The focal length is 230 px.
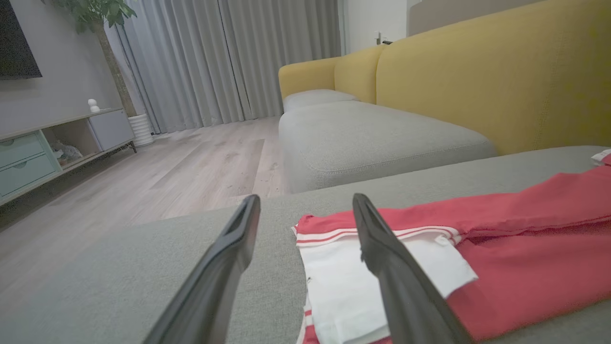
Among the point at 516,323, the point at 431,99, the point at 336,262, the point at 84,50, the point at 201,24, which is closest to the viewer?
the point at 516,323

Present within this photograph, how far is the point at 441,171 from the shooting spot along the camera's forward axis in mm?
409

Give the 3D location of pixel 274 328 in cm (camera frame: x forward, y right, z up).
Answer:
(18.6, -2.5, -11.9)

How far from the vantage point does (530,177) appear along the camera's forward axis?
342mm

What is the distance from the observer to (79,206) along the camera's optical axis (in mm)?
1431

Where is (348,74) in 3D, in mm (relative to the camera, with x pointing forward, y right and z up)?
(2066, 381, 960)

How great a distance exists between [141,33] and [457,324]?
4.219 m

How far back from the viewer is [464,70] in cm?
76.3

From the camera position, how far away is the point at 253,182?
55.65 inches

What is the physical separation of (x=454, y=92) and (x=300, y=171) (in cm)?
64.0

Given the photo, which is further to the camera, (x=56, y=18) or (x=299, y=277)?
(x=56, y=18)

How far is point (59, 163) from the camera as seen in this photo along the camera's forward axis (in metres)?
1.785

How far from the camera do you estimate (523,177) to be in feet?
1.132

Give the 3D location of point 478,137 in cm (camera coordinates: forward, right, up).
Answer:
(64.7, 48.9, 12.5)

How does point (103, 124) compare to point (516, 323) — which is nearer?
point (516, 323)

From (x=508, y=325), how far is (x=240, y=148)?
2152 millimetres

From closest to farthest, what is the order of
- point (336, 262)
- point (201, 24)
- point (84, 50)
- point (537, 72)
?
point (336, 262)
point (537, 72)
point (84, 50)
point (201, 24)

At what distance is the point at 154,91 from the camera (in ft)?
10.836

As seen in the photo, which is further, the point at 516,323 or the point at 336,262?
the point at 336,262

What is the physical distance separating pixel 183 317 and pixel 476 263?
223 millimetres

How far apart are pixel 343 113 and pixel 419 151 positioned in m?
0.490

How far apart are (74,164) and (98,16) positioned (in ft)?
5.759

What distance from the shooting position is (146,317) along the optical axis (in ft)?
0.700
